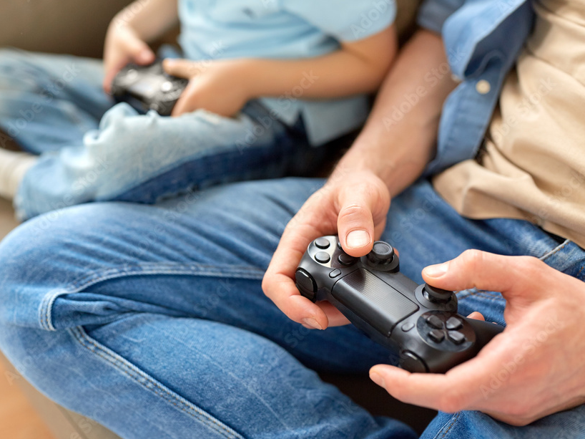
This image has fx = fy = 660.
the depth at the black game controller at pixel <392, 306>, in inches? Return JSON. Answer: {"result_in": 18.5}
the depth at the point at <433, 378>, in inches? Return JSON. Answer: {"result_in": 17.0}
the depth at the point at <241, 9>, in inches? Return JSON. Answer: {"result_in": 28.8}
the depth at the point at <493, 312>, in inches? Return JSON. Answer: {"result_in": 21.1}
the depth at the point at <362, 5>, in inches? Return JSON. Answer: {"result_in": 26.0}
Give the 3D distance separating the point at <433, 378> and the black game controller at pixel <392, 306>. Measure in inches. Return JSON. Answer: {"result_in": 2.3}
